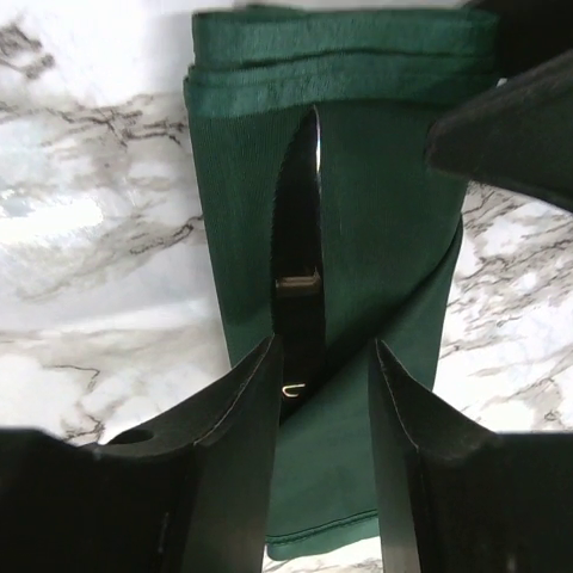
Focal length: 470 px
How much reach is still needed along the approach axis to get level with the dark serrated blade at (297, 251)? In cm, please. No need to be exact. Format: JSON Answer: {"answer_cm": 3}
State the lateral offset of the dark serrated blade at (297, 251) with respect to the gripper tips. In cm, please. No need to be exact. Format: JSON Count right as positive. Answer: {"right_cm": -1}
